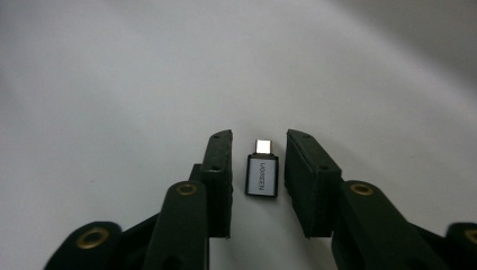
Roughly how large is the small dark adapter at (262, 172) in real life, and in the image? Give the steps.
Real size: about 2.6 cm
Opposite edges: (261, 195), (264, 141)
Apparent size = sqrt((264 - 261)^2 + (195 - 141)^2) = 54 px
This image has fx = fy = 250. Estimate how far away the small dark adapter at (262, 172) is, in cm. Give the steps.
Distance from the camera = focal length * real size / apparent size = 250 * 2.6 / 54 = 12.0 cm
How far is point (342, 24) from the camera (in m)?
0.14
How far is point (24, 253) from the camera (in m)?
0.11
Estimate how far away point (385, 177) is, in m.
0.11
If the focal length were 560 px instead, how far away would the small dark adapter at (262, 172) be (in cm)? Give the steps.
Distance from the camera = focal length * real size / apparent size = 560 * 2.6 / 54 = 27.0 cm
